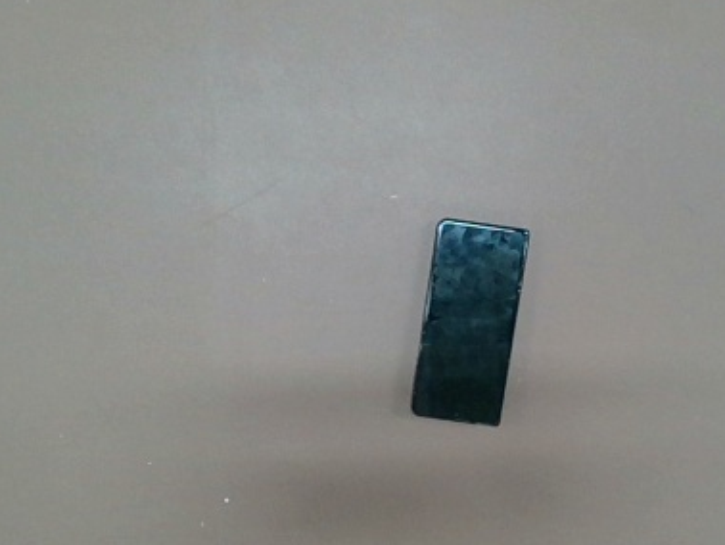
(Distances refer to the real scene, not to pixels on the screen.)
Input: Report the point-to-point distance between the point at (639,400) and the point at (361,296).
Output: About 241 millimetres.
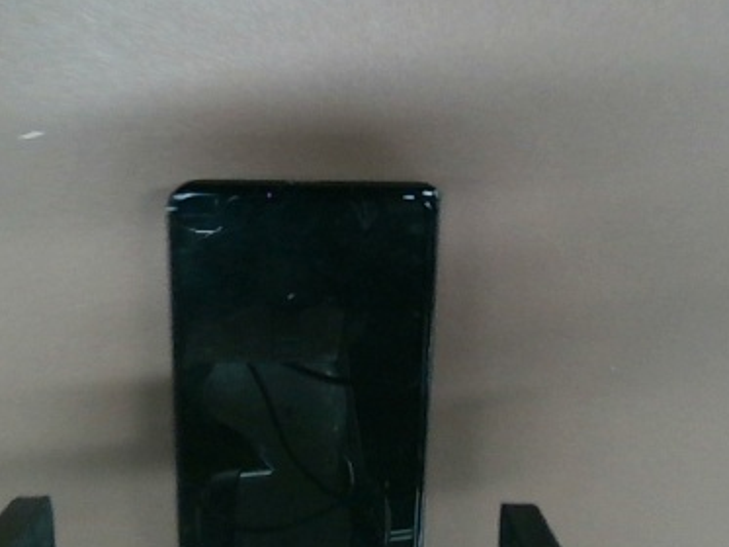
Input: Report the point-to-point distance between the point at (12,506) and the point at (38,213).
Output: About 86 millimetres.
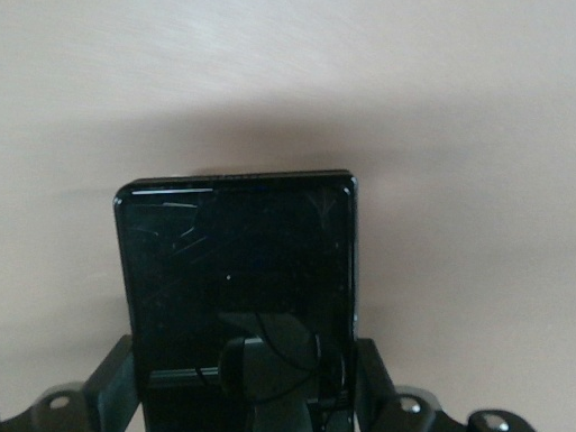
Input: Report the point-to-point distance between the point at (420,153) and the point at (35,331).
Output: About 182 millimetres.
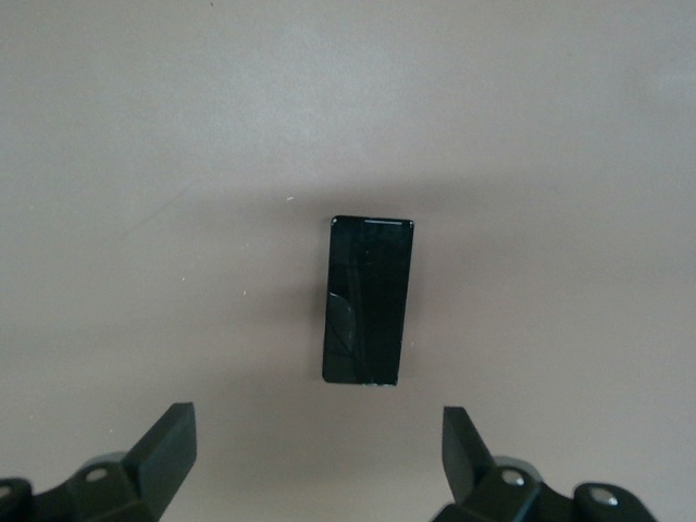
Input: Report the point-to-point distance between the point at (45,237) and the point at (166,388).
Output: About 170 millimetres.
